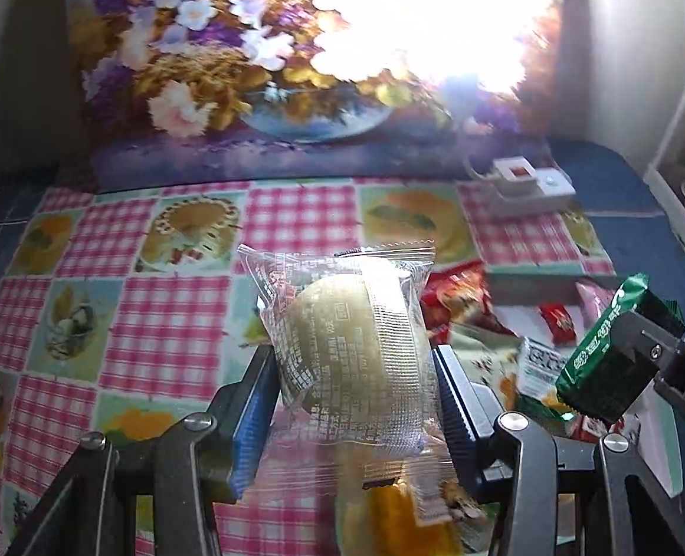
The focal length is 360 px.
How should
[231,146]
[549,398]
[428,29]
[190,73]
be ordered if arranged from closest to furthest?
[549,398] < [428,29] < [190,73] < [231,146]

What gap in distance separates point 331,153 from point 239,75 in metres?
0.140

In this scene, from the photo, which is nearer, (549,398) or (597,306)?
(549,398)

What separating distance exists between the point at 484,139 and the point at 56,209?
602 millimetres

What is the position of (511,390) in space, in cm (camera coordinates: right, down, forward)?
(12.3, 8.3, 23.6)

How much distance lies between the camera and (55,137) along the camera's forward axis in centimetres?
45.7

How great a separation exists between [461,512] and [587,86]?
58.1 centimetres

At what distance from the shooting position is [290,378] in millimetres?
106

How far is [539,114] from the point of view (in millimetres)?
356

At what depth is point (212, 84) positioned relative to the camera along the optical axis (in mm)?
342

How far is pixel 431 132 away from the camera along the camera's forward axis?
381 millimetres

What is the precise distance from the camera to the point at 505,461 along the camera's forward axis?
0.067 meters

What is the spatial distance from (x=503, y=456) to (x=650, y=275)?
430 mm

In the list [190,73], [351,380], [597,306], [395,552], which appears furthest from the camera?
[190,73]

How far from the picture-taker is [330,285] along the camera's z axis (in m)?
0.121

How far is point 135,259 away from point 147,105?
0.184 meters

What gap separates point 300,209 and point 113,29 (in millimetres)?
324

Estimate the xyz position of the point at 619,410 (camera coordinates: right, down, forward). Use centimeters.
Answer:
(14.2, 7.1, 13.7)

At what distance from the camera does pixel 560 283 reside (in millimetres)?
303

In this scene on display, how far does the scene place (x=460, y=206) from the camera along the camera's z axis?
0.391 metres

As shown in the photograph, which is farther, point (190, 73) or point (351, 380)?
point (190, 73)

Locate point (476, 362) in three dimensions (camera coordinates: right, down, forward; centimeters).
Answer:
(9.6, 6.1, 24.4)

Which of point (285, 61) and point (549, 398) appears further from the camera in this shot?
point (285, 61)
